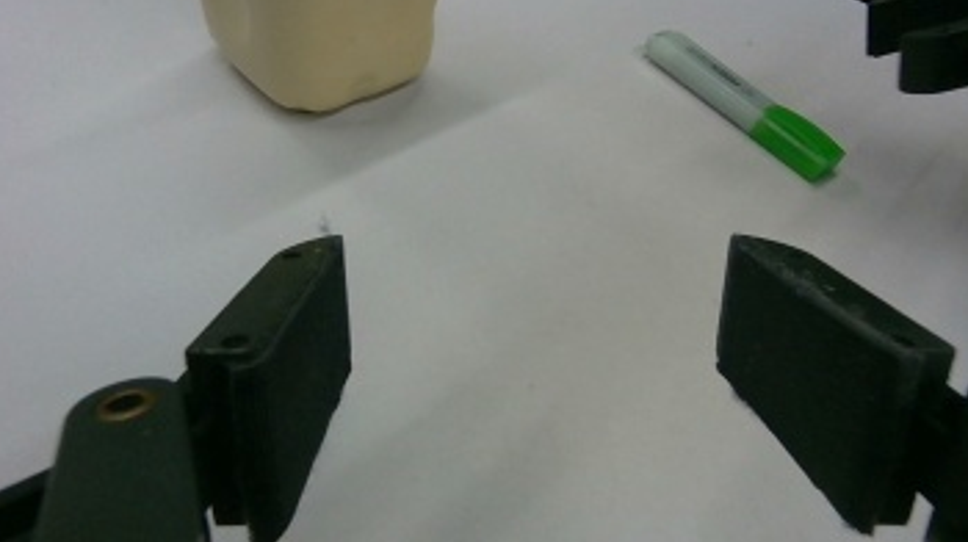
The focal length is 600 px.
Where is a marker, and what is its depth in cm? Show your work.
Pixel: (786, 134)
Endpoints: (657, 37), (832, 168)
Size in pixels = sqrt((832 - 657)^2 + (168 - 37)^2) = 219 px
Actual size ≈ 11.7 cm
Distance from the camera = focal length * actual size / size in pixels = 600 * 11.7 / 219 = 32.1 cm
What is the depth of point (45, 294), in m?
0.18
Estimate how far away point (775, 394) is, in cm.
8.8
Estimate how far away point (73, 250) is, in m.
0.20
